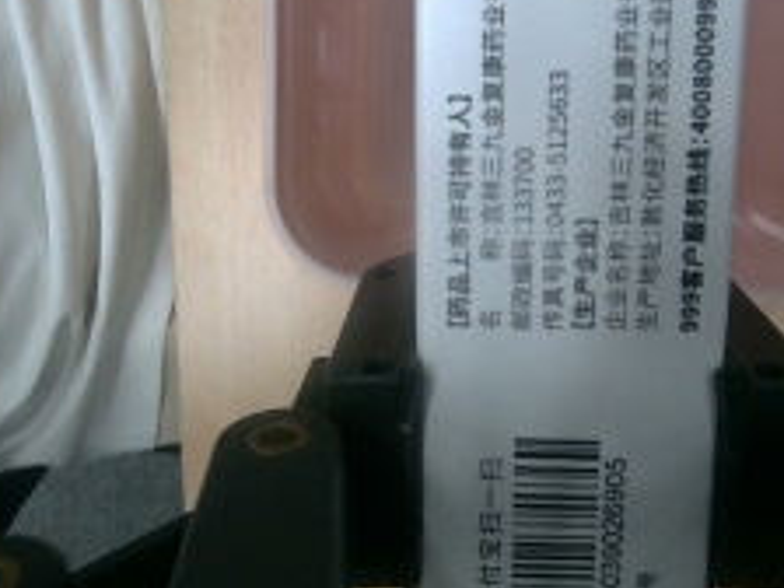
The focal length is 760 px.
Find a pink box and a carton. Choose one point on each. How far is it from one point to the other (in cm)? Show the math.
Pink box: pixel (348, 75), depth ≈ 28.3 cm
Carton: pixel (582, 215), depth ≈ 7.3 cm
Gap in the image plane ≈ 8.9 cm
Depth gap = 28.3 - 7.3 = 21.0 cm
Total distance = sqrt(gap in the image plane^2 + depth gap^2) = sqrt(8.9^2 + 21.0^2) = 22.8 cm
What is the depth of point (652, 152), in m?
0.072
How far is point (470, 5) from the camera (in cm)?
7.0
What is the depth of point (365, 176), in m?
0.295
